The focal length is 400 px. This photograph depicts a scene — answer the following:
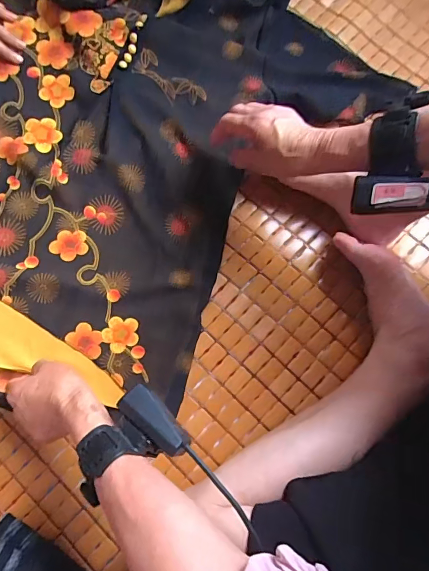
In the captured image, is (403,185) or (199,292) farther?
(199,292)

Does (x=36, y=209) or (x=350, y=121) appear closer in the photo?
(x=36, y=209)

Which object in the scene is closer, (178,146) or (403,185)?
(403,185)

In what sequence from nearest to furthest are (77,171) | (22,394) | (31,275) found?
(22,394) → (31,275) → (77,171)

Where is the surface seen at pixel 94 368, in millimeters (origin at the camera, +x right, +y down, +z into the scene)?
(-149, 101, 461)

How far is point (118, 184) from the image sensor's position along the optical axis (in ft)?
1.732

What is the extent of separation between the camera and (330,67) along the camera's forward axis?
622mm

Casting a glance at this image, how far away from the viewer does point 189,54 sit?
1.934 ft

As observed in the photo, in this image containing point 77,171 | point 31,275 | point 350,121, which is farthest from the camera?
point 350,121

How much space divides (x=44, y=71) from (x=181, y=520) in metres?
0.608

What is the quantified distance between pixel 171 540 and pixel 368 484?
0.936 feet

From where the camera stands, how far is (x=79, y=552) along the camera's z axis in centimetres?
40.8

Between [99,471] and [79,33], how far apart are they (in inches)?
23.04

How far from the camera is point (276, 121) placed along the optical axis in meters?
0.438

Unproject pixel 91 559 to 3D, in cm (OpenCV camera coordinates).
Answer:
(-13.6, 29.9, 40.7)

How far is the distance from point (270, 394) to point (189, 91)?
0.422 m

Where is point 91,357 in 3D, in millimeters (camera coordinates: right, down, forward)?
(-154, 88, 465)

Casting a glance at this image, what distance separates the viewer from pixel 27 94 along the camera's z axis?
543 millimetres

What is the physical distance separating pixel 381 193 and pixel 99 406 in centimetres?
32.9

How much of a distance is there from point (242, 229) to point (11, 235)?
12.12 inches

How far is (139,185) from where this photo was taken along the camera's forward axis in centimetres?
53.2

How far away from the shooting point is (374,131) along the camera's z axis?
0.400 metres

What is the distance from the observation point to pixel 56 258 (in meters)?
0.489
